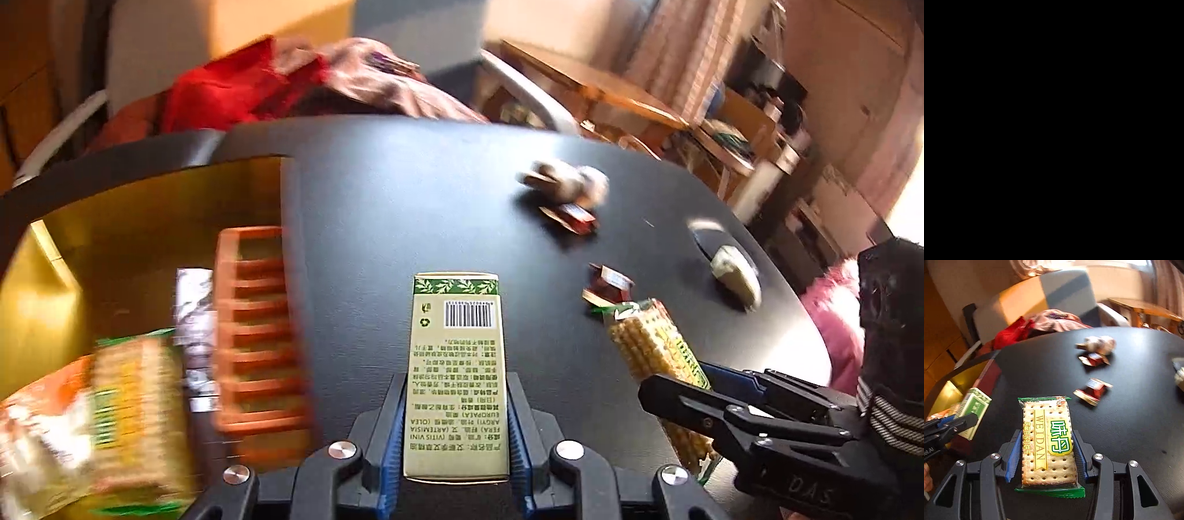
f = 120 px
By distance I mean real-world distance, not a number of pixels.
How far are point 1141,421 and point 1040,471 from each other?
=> 0.163m
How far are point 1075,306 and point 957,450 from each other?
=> 1.033m
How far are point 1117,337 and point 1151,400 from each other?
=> 0.250m
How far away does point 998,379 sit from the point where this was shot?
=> 0.333m
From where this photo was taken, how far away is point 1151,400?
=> 0.168m
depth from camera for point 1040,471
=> 0.085m
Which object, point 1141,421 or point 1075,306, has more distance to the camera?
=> point 1075,306
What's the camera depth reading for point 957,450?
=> 0.195m
